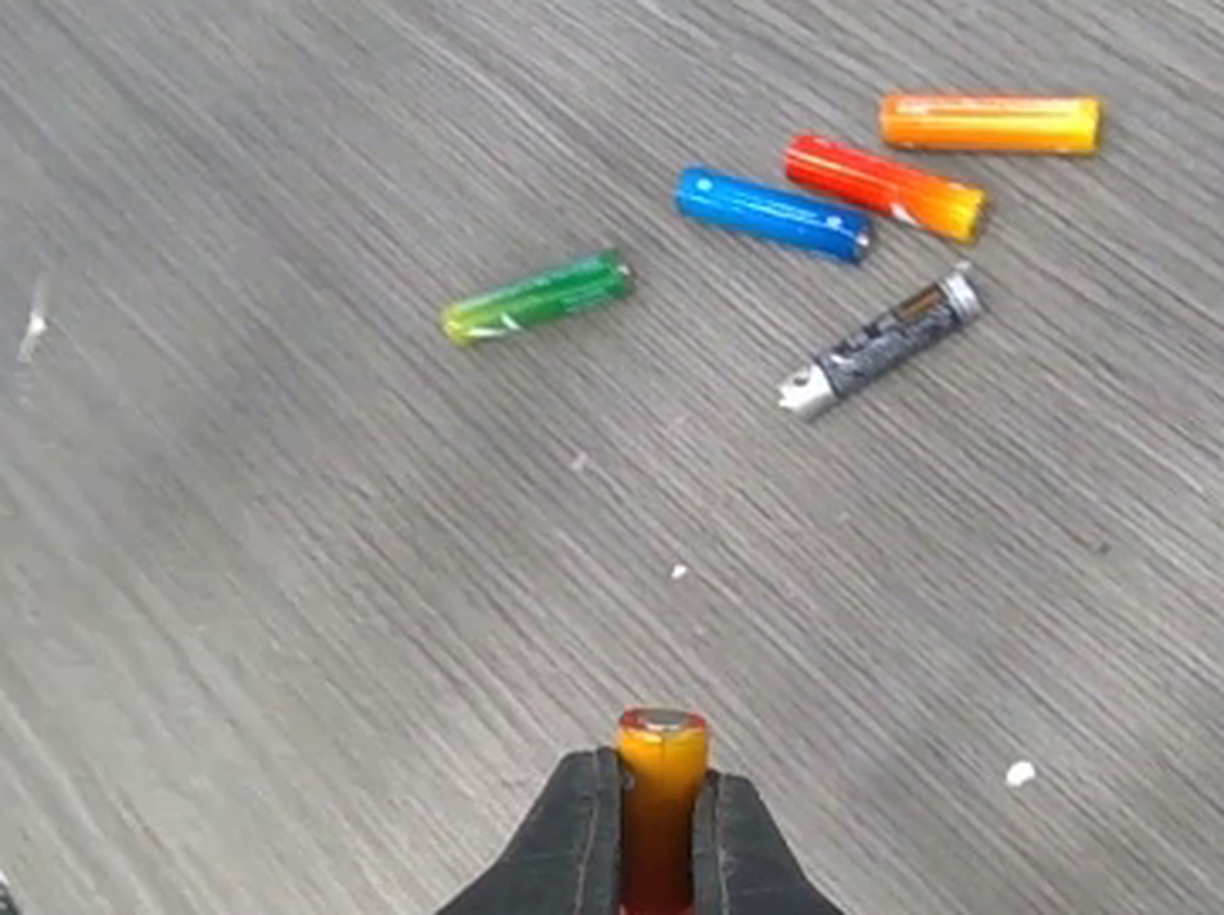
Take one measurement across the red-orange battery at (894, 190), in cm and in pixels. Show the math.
Actual size ~ 4.2 cm
Opposite edges: (789, 155), (982, 219)
Apparent size = sqrt((982 - 789)**2 + (219 - 155)**2) = 203 px
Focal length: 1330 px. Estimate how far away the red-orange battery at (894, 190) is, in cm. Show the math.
Depth = focal length * actual size / apparent size = 1330 * 4.2 / 203 = 27.5 cm
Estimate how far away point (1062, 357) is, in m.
0.257
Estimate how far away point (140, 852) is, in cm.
31.0
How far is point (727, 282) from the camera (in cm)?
28.3
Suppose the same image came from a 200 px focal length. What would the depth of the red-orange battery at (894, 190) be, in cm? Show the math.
Depth = focal length * actual size / apparent size = 200 * 4.2 / 203 = 4.1 cm
